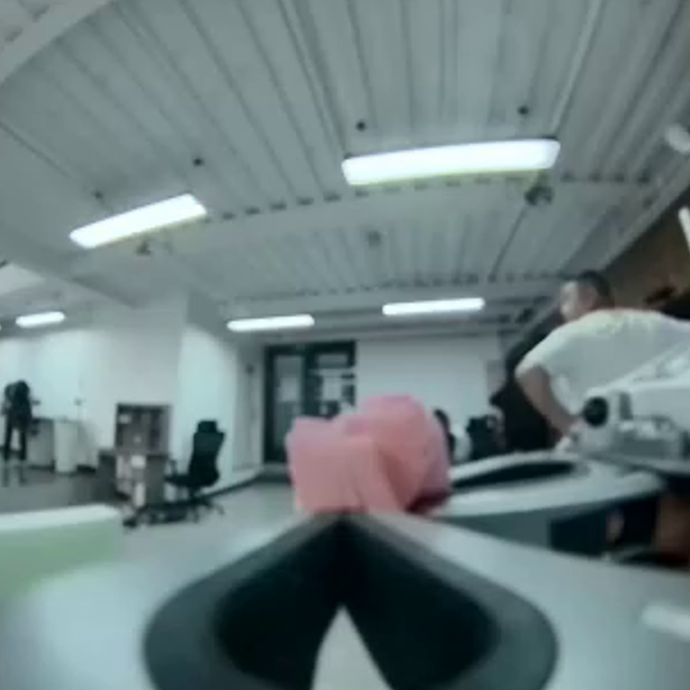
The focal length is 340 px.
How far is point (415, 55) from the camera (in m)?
1.403
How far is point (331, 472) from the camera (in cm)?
13.1
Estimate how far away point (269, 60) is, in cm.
144.0
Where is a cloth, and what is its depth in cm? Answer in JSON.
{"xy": [367, 456], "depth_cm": 12.5}
